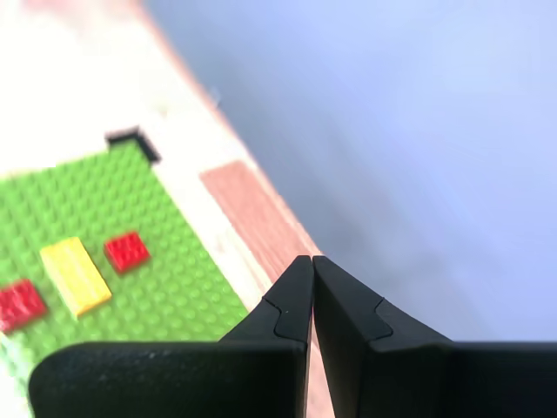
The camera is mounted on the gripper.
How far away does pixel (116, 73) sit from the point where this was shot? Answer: 18.5 inches
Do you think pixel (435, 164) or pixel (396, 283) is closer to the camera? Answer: Pixel (435, 164)
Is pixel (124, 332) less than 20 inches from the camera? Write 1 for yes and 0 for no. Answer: 1
